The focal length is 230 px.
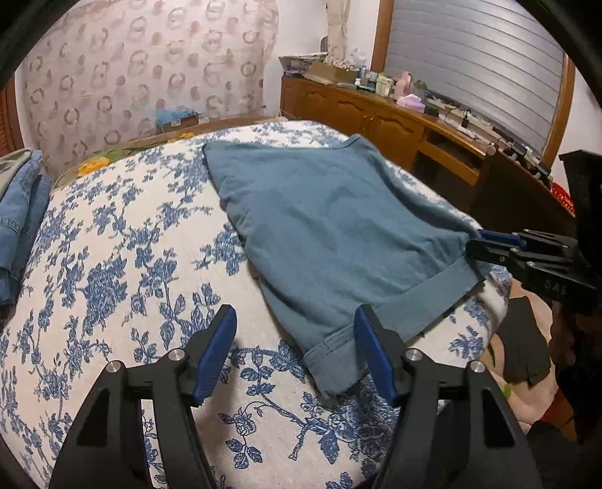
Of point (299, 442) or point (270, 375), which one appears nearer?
point (299, 442)

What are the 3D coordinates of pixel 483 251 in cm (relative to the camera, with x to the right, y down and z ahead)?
(16.1, -0.1, 15.0)

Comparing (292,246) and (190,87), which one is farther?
(190,87)

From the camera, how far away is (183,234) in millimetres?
182

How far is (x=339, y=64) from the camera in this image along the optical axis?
1353mm

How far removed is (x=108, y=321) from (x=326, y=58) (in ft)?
7.108

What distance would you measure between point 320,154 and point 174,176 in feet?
0.616

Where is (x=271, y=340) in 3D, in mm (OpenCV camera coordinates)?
(-13, 52, 130)

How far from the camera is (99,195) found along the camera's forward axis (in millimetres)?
216

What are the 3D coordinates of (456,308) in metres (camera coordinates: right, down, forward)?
(0.132, 0.045, 0.152)

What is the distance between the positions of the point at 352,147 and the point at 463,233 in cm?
20.6

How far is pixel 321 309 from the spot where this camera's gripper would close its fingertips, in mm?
16

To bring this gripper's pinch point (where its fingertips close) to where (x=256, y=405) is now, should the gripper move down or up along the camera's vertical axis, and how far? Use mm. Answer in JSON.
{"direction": "down", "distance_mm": 45}

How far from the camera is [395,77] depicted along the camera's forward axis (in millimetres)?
1237

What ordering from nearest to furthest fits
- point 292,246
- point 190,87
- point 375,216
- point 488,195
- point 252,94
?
point 292,246
point 375,216
point 488,195
point 190,87
point 252,94

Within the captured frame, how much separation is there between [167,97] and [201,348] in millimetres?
2013

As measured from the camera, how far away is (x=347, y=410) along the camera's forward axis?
4.09 inches

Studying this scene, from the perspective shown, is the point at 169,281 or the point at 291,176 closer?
the point at 169,281

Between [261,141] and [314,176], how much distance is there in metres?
0.141

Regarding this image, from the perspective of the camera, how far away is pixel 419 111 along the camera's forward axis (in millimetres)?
1068

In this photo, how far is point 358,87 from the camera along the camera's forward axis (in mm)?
1346

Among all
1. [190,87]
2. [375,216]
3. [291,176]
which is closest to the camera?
[375,216]

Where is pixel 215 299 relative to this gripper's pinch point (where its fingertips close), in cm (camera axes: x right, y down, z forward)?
(-5.1, -0.4, 1.4)

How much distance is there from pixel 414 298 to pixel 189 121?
184.4 centimetres

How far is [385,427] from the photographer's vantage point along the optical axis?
0.095 m

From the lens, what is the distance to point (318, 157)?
27.7 centimetres

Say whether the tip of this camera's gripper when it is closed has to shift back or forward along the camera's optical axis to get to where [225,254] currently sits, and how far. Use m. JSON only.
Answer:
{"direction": "forward", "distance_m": 0.041}
